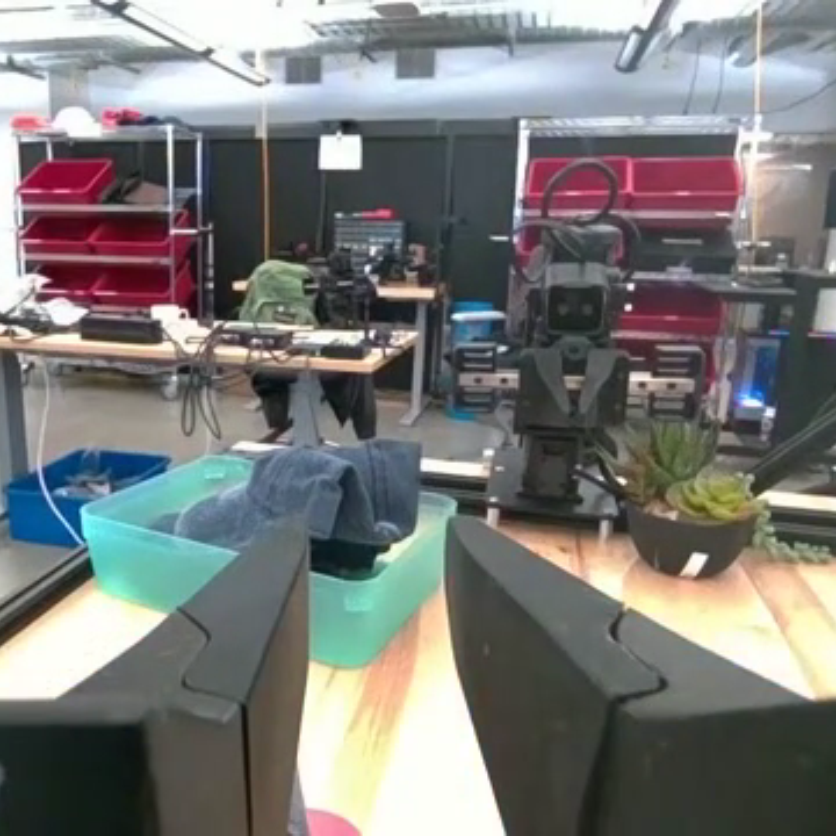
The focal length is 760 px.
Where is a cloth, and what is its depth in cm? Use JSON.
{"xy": [349, 486], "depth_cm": 54.0}
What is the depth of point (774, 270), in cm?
352.0
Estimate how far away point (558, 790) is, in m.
0.07
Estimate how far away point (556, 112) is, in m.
4.57
